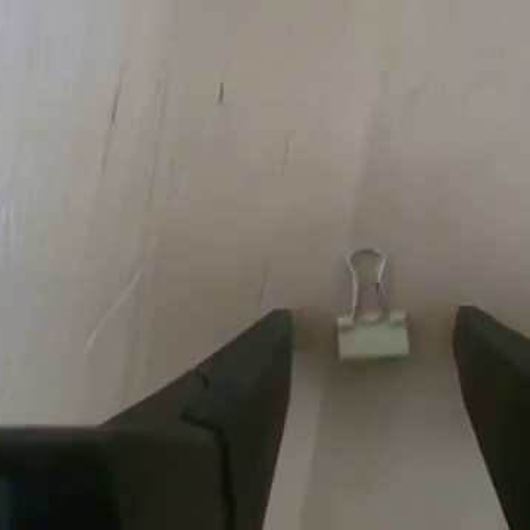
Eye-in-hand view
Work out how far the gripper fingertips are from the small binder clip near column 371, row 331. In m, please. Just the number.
0.007

